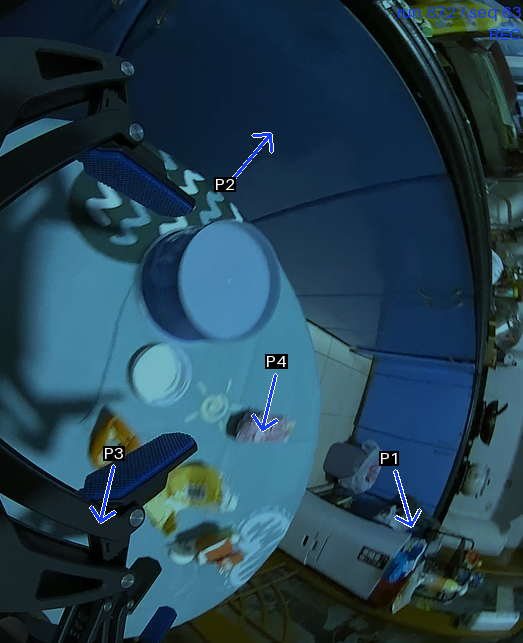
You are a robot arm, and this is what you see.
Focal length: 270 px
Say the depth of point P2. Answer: 273 mm
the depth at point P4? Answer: 206 mm
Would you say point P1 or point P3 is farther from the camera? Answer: Point P1
